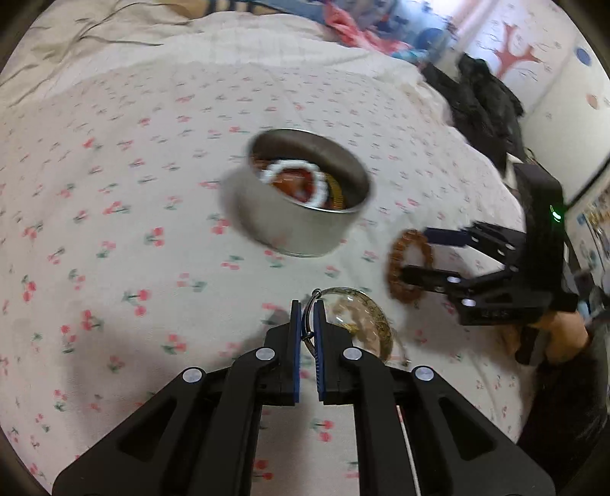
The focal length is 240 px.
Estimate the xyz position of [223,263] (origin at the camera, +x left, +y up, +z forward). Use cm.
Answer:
(4.9, -0.9, 13.9)

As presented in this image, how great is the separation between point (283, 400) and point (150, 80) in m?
0.388

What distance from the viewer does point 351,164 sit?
18.9cm

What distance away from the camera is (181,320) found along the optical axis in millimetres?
111

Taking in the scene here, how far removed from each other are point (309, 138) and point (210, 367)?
187 millimetres

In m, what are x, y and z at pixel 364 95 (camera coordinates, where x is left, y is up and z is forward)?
(-0.124, 0.310, 0.392)

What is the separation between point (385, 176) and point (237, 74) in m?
0.268

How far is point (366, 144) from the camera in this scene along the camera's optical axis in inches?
11.17

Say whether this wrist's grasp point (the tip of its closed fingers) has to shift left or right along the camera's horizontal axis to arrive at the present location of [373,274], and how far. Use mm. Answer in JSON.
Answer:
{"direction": "right", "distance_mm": 56}

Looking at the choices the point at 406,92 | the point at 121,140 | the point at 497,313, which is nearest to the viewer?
the point at 497,313

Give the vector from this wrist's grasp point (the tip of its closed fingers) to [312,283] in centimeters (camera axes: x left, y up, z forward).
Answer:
(-0.6, 1.2, 2.6)

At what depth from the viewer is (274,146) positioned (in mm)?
178

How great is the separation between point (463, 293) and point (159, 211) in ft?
0.729

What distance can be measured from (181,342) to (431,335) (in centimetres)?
18.6

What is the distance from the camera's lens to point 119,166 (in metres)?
0.141

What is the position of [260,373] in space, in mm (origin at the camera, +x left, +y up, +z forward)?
(15, -43, 72)

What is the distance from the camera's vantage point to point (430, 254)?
0.705 feet

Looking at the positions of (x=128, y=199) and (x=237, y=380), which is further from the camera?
(x=128, y=199)

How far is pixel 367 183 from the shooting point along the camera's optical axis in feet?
0.572

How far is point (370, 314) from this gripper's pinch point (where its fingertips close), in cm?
4.8

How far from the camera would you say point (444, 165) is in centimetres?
34.1

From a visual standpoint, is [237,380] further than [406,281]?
No

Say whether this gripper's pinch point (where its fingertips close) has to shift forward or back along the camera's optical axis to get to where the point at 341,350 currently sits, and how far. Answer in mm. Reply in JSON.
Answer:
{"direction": "back", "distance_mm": 46}

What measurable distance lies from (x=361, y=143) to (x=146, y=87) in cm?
30.4

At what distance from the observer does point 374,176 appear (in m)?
0.248

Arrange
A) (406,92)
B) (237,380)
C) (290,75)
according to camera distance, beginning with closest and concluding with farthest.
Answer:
(237,380), (290,75), (406,92)

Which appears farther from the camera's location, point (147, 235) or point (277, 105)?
point (277, 105)
